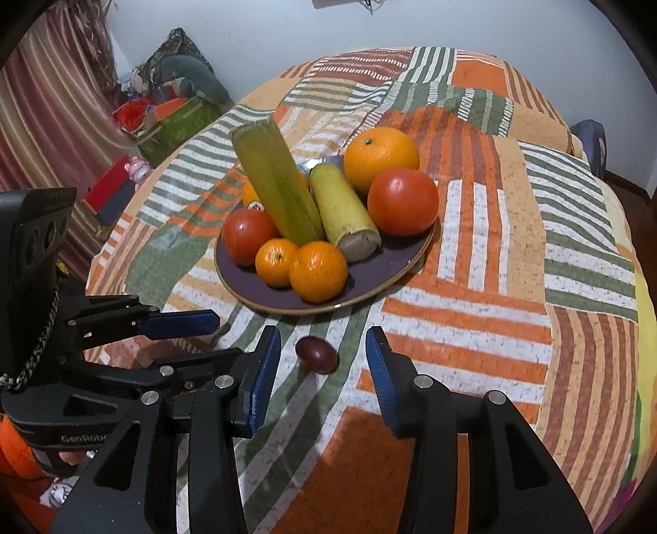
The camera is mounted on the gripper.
camera proximity pixel (303, 373) vs pixel (389, 142): Pixel (303, 373).
distant one of pixel (254, 362), the dark purple plate located at (377, 275): The dark purple plate located at (377, 275).
range to pixel (359, 286): 15.9 cm.
pixel (251, 176) distance from lens: 16.4 cm.
nearest to cam (pixel (158, 262)|pixel (384, 72)): Pixel (158, 262).
range pixel (389, 142) to the dark purple plate located at (377, 275): 10.8 cm.
